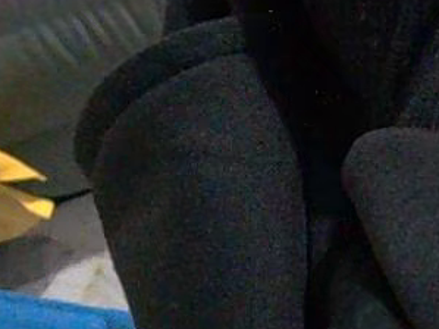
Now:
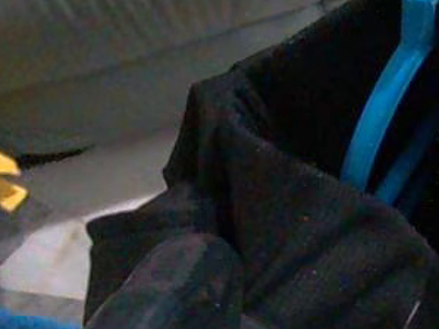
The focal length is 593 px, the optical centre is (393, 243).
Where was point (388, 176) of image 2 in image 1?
moved
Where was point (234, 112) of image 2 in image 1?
moved
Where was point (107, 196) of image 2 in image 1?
hidden
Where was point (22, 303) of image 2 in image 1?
out of view
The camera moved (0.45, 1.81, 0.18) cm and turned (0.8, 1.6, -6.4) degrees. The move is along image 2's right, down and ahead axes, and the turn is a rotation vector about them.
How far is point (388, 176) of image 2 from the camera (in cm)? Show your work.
Match in image 1: it moved, so can't triangulate
Depth by eye ~ 14.9 cm
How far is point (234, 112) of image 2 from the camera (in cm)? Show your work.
Match in image 1: it moved, so can't triangulate
Depth by eye ~ 13.3 cm
